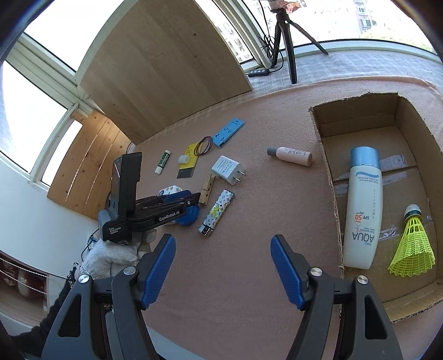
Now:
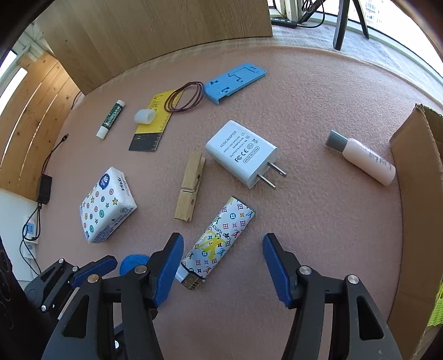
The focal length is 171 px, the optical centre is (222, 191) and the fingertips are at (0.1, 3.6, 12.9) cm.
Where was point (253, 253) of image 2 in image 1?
[234, 213]
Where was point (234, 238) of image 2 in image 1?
[224, 206]
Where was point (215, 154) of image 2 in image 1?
[216, 172]
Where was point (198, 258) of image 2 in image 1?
[209, 218]
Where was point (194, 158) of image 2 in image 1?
[208, 176]
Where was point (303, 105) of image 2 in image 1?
[261, 137]
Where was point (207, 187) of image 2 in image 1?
[215, 188]
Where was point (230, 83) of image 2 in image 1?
[225, 134]
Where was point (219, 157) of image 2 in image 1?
[217, 173]
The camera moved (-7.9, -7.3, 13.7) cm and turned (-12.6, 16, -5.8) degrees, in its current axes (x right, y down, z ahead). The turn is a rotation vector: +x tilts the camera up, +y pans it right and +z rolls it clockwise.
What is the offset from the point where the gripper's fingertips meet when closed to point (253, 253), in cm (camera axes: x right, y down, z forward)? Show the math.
Same point in image 1: (234, 213)
Lens distortion: small
With the camera's turn undone = (234, 213) rotated by (12.6, -16, 5.8) degrees = (185, 174)
Parallax in y = 174 − 253 = -79 px
Pixels from centre = 174 − 191 = -17 px
Depth = (focal length × move down − pixels from centre × move ahead) / parallax = (171 × (-7.3) − (-17) × 13.7) / (-79) = (-1248.3 − (-232.9)) / (-79) = -1015.4 / (-79) = 12.9 cm
Right of the camera ≈ 2.5 cm
Down from the camera ≈ 4.9 cm
Offset = (right, down, depth) − fingertips = (2.5, 4.9, 12.9) − (0.1, 3.6, 12.9) = (2.4, 1.3, 0.0) cm
Is that point where the fingertips would close? maybe
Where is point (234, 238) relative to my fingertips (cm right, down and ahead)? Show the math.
Same point in image 1: (224, 206)
Lens distortion: small
With the camera's turn undone = (224, 206) rotated by (12.6, -16, 5.8) degrees = (175, 165)
Parallax in y = 165 − 238 = -73 px
Pixels from centre = 165 − 191 = -26 px
Depth = (focal length × move down − pixels from centre × move ahead) / parallax = (171 × (-7.3) − (-26) × 13.7) / (-73) = (-1248.3 − (-356.2)) / (-73) = -892.1 / (-73) = 12.2 cm
Right of the camera = (x − centre x) × depth / focal length = (234 − 222) × 12.2 / 171 = 0.9 cm
Down from the camera = (y − centre y) × depth / focal length = (238 − 191) × 12.2 / 171 = 3.4 cm
Offset = (right, down, depth) − fingertips = (0.9, 3.4, 12.2) − (0.1, 3.6, 12.9) = (0.8, -0.2, -0.7) cm
Is that point where the fingertips would close? yes
